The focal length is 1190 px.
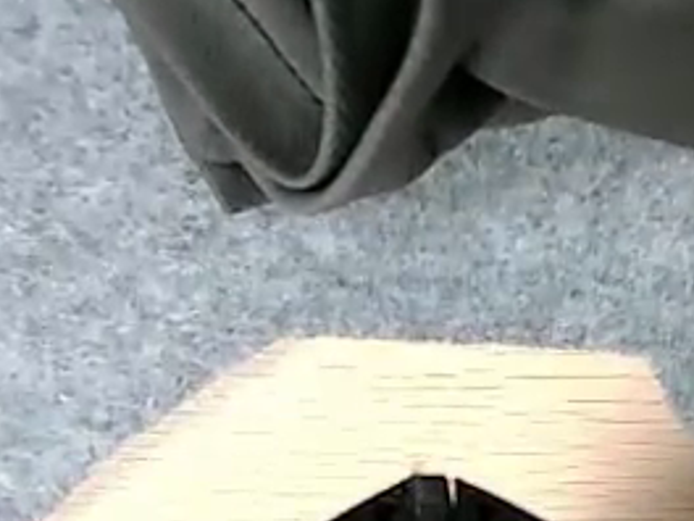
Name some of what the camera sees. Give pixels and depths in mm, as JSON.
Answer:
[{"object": "wooden board", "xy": [474, 411], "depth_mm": 193}]

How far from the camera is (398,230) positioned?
0.596 ft

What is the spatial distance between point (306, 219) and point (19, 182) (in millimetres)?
42

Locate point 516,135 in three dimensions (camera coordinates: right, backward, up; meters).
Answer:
(0.025, -0.174, 0.018)

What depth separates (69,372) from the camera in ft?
0.644

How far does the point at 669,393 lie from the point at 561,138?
0.047 m

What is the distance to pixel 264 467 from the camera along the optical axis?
201 millimetres

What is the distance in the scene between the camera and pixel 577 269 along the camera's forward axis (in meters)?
0.182

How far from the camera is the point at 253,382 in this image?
19.4 centimetres

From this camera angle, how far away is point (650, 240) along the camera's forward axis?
17.9cm

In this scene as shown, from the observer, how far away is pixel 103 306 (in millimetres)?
191

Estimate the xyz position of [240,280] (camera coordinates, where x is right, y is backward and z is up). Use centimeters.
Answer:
(-1.6, -18.7, -0.3)

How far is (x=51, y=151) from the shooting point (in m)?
0.182

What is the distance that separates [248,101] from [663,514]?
0.100 metres

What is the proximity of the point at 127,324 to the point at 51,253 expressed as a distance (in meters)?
0.016
